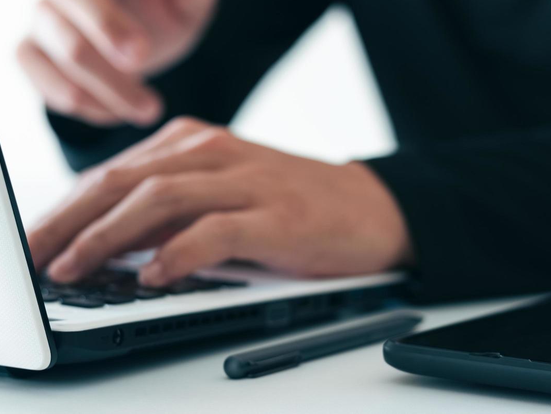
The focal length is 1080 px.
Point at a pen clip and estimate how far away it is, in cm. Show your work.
Pixel: (274, 364)
Endpoints: (246, 376), (301, 356)
Size in pixels = sqrt((301 - 246)**2 + (376 - 356)**2) = 59 px
True size ~ 2.2 cm
Distance from the camera = focal length * true size / size in pixels = 1080 * 2.2 / 59 = 40.3 cm
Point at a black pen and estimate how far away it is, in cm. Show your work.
Pixel: (319, 344)
Endpoints: (224, 371), (421, 316)
Size in pixels = sqrt((421 - 224)**2 + (371 - 316)**2) = 205 px
True size ~ 8.1 cm
Distance from the camera = focal length * true size / size in pixels = 1080 * 8.1 / 205 = 42.7 cm
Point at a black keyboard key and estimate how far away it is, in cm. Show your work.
Pixel: (83, 301)
Endpoints: (60, 300), (105, 302)
Size in pixels = sqrt((105 - 60)**2 + (302 - 300)**2) = 45 px
True size ~ 1.7 cm
Distance from the camera = focal length * true size / size in pixels = 1080 * 1.7 / 45 = 40.8 cm
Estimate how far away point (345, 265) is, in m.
0.525
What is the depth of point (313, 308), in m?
0.491
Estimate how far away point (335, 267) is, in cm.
52.3
